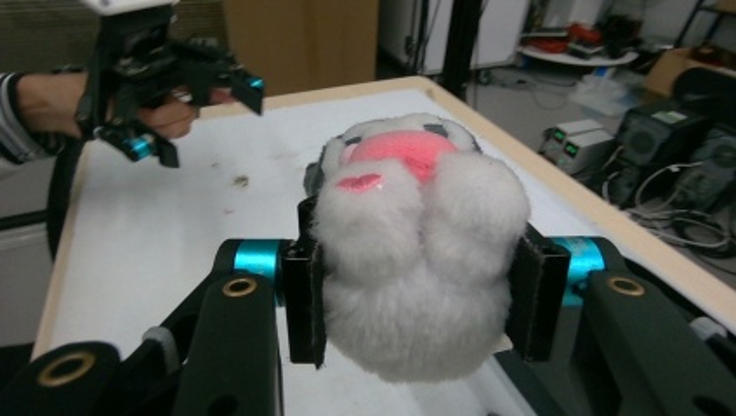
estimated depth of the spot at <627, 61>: 251.3cm
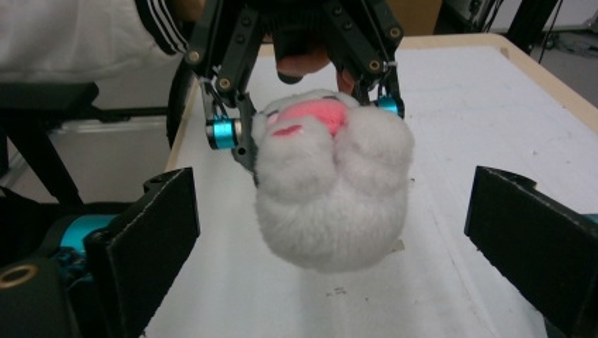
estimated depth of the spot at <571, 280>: 6.2cm
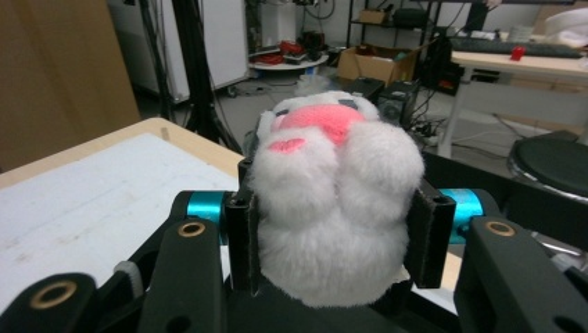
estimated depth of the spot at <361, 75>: 245.0cm
